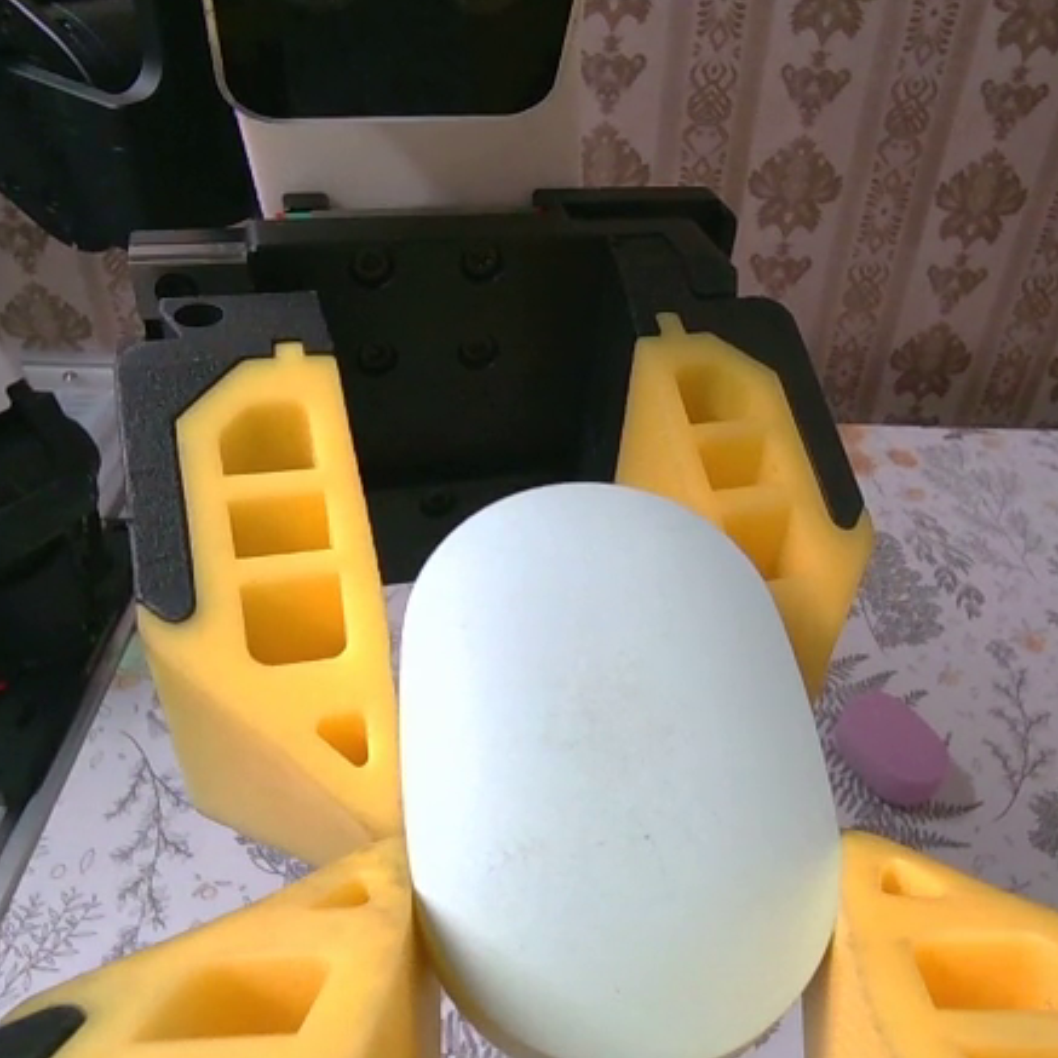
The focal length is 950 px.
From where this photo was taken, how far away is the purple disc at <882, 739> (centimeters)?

About 46.3 cm from the camera.

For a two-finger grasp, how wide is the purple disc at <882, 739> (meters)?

I'd estimate 0.059 m.

